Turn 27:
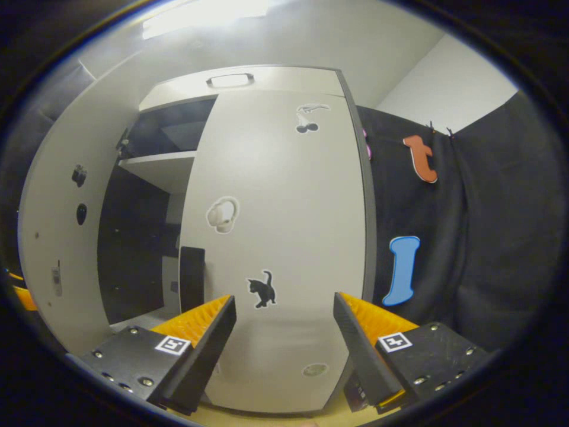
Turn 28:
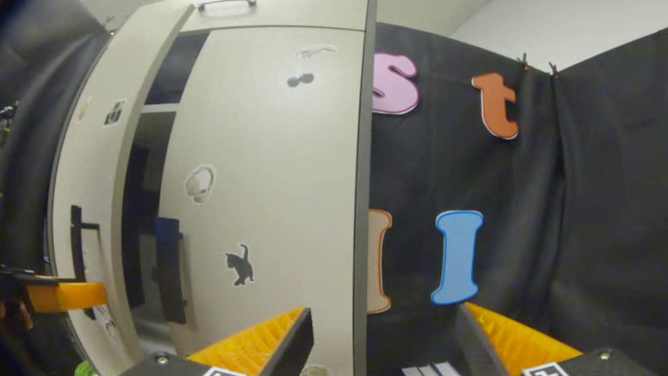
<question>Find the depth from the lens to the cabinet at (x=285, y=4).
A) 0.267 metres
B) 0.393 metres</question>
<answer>B</answer>
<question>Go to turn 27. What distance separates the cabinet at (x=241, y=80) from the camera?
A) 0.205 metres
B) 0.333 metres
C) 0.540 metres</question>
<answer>B</answer>
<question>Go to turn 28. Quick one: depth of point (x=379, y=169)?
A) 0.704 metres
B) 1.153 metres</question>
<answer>A</answer>
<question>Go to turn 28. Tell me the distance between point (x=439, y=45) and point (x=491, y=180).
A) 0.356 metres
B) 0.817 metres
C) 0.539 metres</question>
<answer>C</answer>
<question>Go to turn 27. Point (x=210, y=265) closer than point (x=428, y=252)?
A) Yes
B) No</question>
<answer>A</answer>
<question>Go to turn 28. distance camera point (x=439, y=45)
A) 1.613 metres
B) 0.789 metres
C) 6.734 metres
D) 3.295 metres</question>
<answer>B</answer>
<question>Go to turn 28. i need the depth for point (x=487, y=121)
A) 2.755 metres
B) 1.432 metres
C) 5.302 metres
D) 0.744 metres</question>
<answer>D</answer>
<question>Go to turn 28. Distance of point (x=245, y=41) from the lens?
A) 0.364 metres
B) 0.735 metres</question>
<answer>A</answer>
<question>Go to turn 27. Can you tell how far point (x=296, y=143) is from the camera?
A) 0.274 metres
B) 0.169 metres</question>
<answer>A</answer>
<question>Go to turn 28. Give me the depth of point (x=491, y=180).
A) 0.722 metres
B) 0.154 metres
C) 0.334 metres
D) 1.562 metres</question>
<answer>A</answer>
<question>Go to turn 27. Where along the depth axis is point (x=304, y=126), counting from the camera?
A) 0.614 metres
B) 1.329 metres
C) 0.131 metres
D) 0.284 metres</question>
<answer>D</answer>
